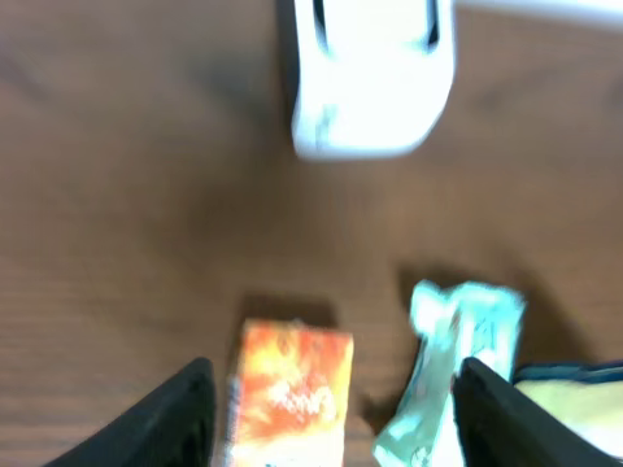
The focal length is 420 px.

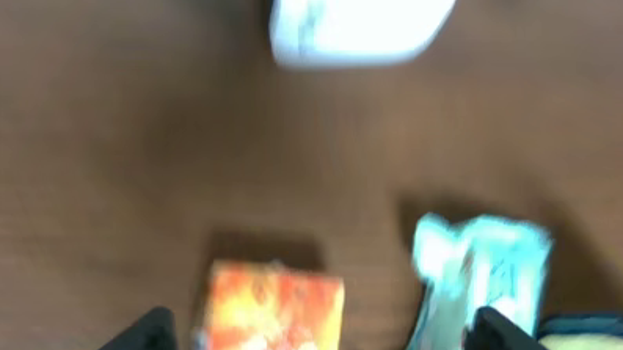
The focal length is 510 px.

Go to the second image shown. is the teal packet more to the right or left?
Right.
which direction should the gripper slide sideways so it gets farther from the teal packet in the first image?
Left.
